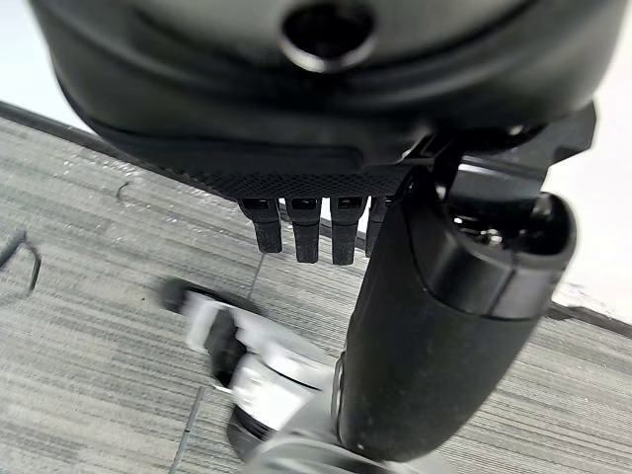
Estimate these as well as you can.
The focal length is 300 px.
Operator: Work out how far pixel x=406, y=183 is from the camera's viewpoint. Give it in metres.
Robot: The depth is 0.068 metres.
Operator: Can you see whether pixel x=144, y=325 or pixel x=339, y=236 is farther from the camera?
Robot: Pixel x=144, y=325 sits farther back.
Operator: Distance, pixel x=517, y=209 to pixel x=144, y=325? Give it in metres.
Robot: Estimated: 0.578 metres.
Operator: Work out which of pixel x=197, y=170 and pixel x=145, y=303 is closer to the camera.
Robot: That would be pixel x=197, y=170.
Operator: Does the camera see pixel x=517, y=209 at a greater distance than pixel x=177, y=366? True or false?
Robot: false
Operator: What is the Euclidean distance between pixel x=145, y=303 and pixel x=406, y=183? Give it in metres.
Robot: Estimated: 0.558 metres.
